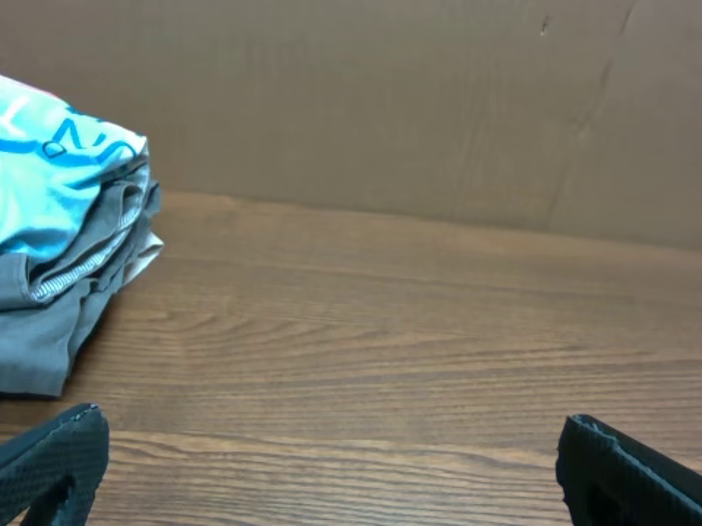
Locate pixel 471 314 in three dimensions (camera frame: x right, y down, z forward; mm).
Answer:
(116, 50, 460)

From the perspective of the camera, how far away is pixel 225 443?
11.36 inches

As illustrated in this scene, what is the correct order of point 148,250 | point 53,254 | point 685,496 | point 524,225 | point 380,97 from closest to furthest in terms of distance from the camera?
point 685,496
point 53,254
point 148,250
point 380,97
point 524,225

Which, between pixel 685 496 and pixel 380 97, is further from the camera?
pixel 380 97

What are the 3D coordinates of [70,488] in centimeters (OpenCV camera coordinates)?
(-5.0, 4.0, 8.2)

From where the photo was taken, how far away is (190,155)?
578 millimetres

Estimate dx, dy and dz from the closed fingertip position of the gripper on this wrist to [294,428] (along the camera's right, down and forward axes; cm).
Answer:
(-3.3, 7.4, 21.1)

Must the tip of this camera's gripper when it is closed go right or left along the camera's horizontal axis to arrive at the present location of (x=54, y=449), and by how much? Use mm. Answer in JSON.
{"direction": "left", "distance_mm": 45}

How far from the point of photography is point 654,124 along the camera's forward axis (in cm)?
62.5

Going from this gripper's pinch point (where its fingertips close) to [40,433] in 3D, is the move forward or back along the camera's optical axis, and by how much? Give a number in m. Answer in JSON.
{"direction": "back", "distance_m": 0.019}

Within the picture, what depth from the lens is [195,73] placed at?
0.53 metres

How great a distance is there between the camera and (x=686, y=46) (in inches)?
22.74

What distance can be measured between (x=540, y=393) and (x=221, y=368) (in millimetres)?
247

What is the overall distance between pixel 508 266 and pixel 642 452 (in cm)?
50.5

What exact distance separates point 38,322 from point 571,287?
0.51 m

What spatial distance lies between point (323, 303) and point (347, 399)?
0.387ft

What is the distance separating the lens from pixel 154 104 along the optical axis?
0.54 m

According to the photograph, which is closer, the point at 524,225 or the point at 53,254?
the point at 53,254

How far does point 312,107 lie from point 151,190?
22.4cm

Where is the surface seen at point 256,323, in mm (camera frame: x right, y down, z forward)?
(-79, 51, 394)

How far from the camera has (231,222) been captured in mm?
544

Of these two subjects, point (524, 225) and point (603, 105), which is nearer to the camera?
point (603, 105)

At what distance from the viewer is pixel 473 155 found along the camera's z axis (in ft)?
2.03

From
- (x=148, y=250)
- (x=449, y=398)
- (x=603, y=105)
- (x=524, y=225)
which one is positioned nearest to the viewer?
(x=449, y=398)

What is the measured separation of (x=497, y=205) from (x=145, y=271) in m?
0.46

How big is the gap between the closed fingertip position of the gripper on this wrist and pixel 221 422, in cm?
23.1

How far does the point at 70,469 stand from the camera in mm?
81
